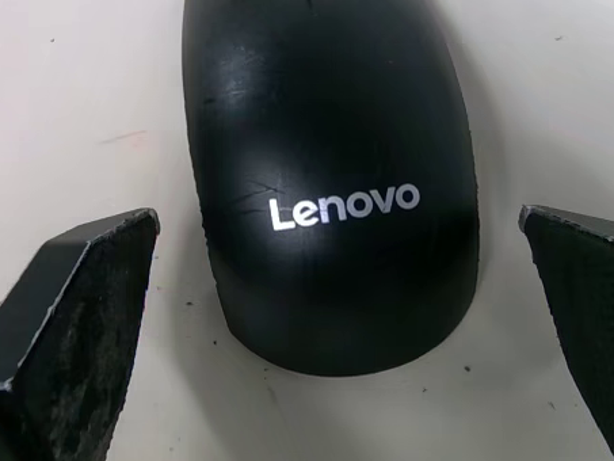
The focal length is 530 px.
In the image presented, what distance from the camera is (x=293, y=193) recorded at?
0.093 m

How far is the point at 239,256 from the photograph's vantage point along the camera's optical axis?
0.309 ft

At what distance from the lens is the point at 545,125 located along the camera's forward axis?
0.124 meters

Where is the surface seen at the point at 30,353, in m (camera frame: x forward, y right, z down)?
(0.056, -0.029, 0.013)

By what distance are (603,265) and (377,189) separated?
36 millimetres

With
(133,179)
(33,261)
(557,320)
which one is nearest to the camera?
(33,261)

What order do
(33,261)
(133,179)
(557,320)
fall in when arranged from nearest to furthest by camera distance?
(33,261) → (557,320) → (133,179)

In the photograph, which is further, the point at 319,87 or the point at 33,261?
the point at 319,87

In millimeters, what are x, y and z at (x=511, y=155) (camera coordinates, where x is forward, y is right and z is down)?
(120, 46, -17)

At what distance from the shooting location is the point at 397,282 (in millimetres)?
93

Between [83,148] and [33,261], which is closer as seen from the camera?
[33,261]

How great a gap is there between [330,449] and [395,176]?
5.1cm

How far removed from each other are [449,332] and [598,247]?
3.2 centimetres

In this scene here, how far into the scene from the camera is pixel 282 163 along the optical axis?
9.4cm

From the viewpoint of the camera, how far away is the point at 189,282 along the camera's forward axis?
0.367 feet

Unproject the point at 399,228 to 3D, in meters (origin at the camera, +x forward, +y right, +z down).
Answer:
(0.093, 0.016, -0.001)

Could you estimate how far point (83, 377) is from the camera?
0.066 meters

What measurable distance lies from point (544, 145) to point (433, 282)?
0.166 feet

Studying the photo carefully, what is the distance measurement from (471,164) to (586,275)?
0.103ft

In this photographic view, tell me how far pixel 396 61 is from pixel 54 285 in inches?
2.90

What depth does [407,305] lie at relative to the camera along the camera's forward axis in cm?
9.4

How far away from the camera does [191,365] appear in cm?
10.6
